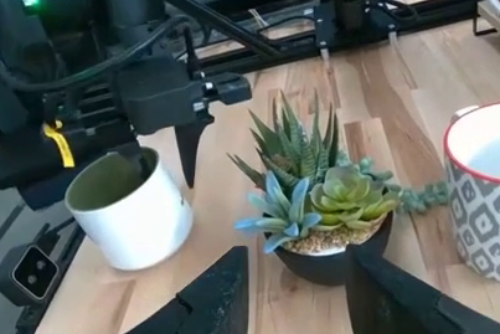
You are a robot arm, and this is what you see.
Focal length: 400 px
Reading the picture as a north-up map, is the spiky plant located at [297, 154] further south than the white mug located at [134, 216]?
No.
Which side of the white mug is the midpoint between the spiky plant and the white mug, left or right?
Right.
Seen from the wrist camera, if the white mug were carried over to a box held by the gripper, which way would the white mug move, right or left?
Right.
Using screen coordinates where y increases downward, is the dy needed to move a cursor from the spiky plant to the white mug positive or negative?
Positive.
